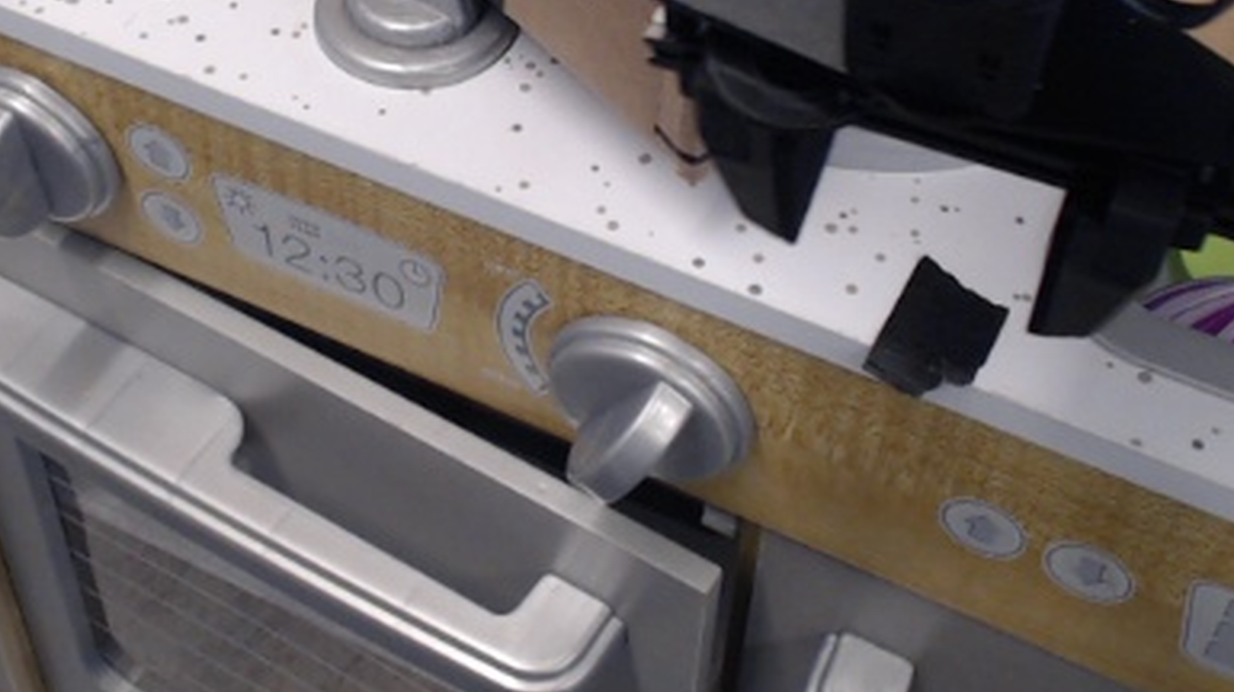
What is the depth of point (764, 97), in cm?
31.8
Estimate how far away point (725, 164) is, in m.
0.34
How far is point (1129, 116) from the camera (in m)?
0.29
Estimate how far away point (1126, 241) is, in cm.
30.1
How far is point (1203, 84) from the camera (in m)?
0.29
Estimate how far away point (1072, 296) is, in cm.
32.6
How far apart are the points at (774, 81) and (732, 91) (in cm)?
0.8
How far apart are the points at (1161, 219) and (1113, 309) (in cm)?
3.2
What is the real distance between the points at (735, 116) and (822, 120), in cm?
4.3
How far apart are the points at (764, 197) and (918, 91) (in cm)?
5.3
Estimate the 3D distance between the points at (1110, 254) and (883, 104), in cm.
4.3
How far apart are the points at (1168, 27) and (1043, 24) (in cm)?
3.7
